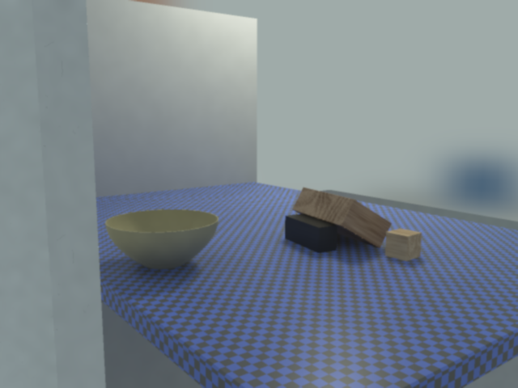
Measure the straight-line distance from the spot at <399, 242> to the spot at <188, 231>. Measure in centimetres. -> 31
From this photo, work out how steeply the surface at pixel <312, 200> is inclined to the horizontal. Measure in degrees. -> 60
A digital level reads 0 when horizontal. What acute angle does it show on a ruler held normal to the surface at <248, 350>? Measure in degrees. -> 90
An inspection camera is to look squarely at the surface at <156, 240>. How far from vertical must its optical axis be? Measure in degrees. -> 74
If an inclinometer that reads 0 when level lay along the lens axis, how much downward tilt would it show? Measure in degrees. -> 9
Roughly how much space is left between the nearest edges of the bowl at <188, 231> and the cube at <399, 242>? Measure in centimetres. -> 25
